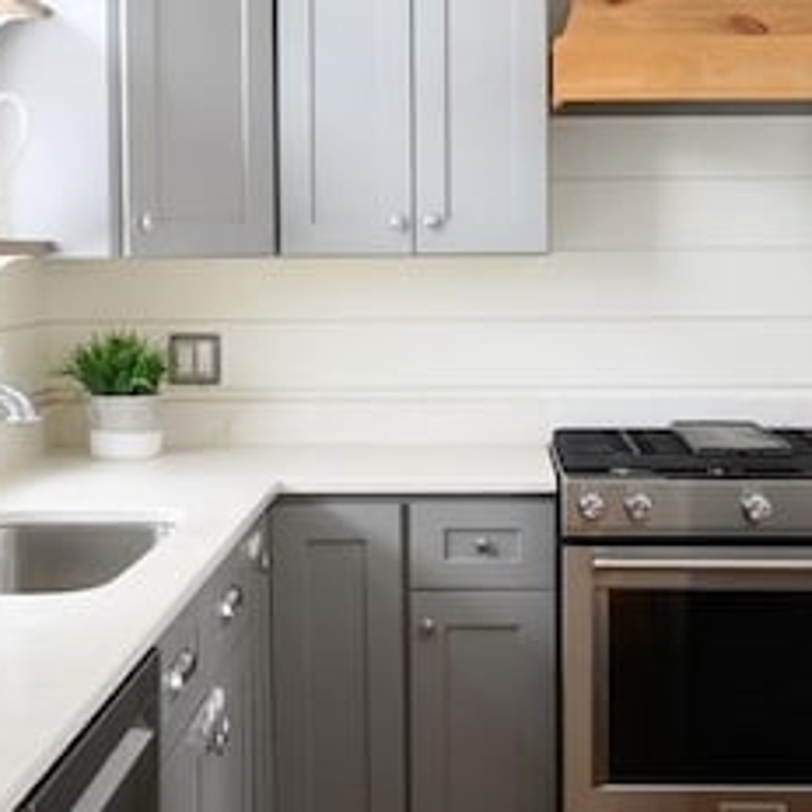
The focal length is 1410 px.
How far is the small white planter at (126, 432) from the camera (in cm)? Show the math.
Edges: (89, 432), (164, 432)
Physical size ≈ 17.6 cm
Size in the image = 164 - 89 = 75 px
Distance from the camera = focal length × physical size / size in the image = 1410 × 17.6 / 75 = 330.9 cm
